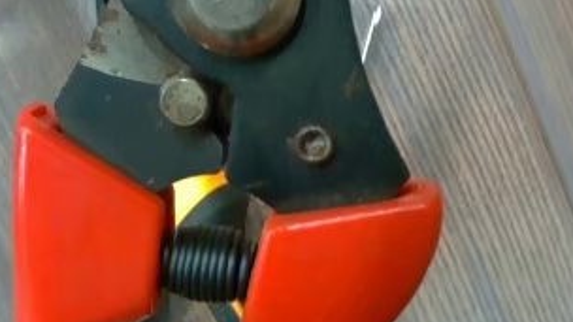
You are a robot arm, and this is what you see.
The spot at pixel (279, 292) — depth, in cm? Round it. -> 7
Depth estimate for the spot at pixel (379, 247), please. Report lengths in cm. Round it. -> 7
Give the depth of the spot at pixel (247, 161) relative to the camera. Report lengths in cm. Round it. -> 7
From the camera's point of view, which is nearer: the spot at pixel (507, 196) or the spot at pixel (279, 34)? -> spot at pixel (279, 34)
Report the depth value at the spot at pixel (289, 70). Report lengths in cm. Round it. -> 7
Say how far the spot at pixel (279, 34) is from the spot at pixel (234, 106). Report lengths in cm. Round it. -> 1
In this picture, how far from the camera is the spot at pixel (234, 106), in cm? Round it. -> 7
